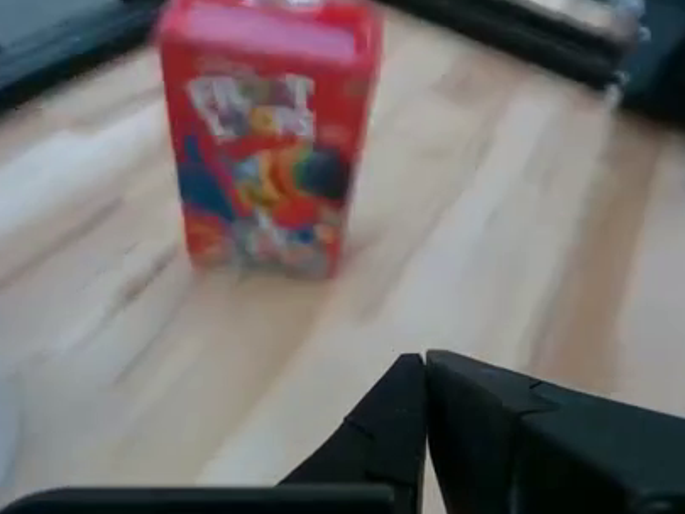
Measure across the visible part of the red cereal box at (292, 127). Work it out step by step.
Actual size ≈ 7.4 cm
Edges: (167, 117), (363, 133)
Size in the image = sqrt((363 - 167)^2 + (133 - 117)^2) = 197 px
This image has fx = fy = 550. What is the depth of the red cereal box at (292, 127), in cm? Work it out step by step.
Distance = focal length * actual size / size in the image = 550 * 7.4 / 197 = 20.7 cm
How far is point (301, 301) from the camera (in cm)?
28.1
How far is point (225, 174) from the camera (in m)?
0.227
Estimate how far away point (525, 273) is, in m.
0.308
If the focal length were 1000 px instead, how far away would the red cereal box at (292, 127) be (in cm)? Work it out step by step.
Distance = focal length * actual size / size in the image = 1000 * 7.4 / 197 = 37.6 cm
